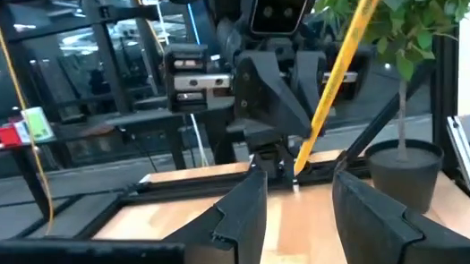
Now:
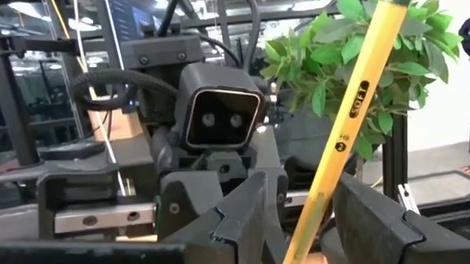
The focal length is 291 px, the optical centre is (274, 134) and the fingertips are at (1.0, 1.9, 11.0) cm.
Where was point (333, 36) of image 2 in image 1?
out of view
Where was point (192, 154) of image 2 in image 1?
[255, 39]
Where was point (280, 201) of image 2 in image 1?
[320, 78]
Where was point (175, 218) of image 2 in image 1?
[246, 83]
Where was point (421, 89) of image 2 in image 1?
[459, 1]
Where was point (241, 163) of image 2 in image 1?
[291, 47]
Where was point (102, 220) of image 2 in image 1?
[200, 83]
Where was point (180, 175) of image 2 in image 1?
[249, 53]
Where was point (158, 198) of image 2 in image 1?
[235, 69]
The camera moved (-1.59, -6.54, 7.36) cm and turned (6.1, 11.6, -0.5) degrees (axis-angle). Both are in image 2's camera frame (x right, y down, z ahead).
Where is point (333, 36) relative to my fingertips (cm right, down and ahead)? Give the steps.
In image 1: out of view, so can't triangulate
Depth by eye ~ 31.4 cm
Right of the camera = (x - centre x) * depth / focal length = (333 - 274) * 31.4 / 291 = 6.4 cm
Down from the camera = (y - centre y) * depth / focal length = (36 - 134) * 31.4 / 291 = -10.6 cm
From the fingertips = (right, down, depth) - fingertips = (6.4, -10.6, 31.4) - (1.0, 1.9, 11.0) = (5.4, -12.5, 20.4) cm
If I closed now, would that point be between the fingertips? no
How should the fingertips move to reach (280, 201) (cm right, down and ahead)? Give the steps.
In image 1: (320, 78)
Lens distortion: small
Corrected for the turn = (320, 78) rotated by (-6.1, -11.6, 0.5) degrees = (261, 110)
Shift in y = 110 - 201 = -91 px
Pixels from centre = 110 - 134 = -24 px
Depth = (focal length * move down - pixels from centre * move ahead) / shift = (291 * (-6.54) - (-24) * 7.36) / (-91) = (-1903.14 - (-176.64)) / (-91) = -1726.5 / (-91) = 19.0 cm
Right of the camera = (x - centre x) * depth / focal length = (280 - 274) * 19.0 / 291 = 0.4 cm
Down from the camera = (y - centre y) * depth / focal length = (201 - 134) * 19.0 / 291 = 4.4 cm
From the fingertips = (right, down, depth) - fingertips = (0.4, 4.4, 19.0) - (1.0, 1.9, 11.0) = (-0.6, 2.5, 8.0) cm
If I closed now, would that point be between the fingertips? no
